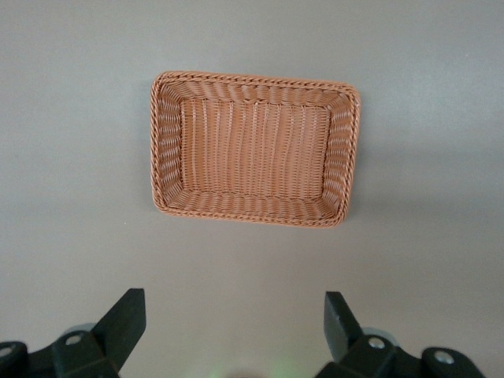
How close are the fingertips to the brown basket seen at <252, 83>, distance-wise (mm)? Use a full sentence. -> The brown basket seen at <252, 83> sits 409 mm from the gripper's fingertips.
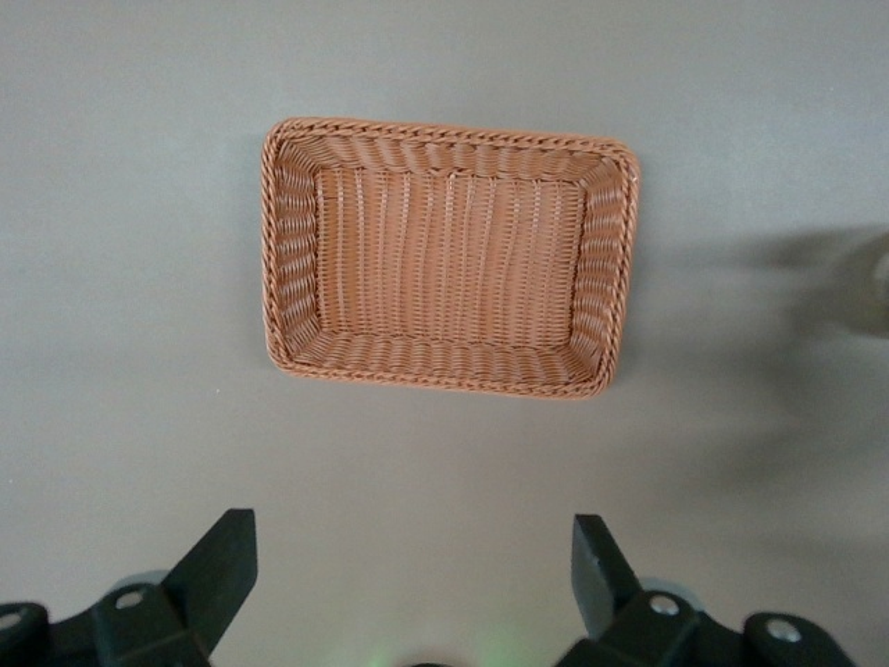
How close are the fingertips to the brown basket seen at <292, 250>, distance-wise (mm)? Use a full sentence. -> The brown basket seen at <292, 250> sits 428 mm from the gripper's fingertips.
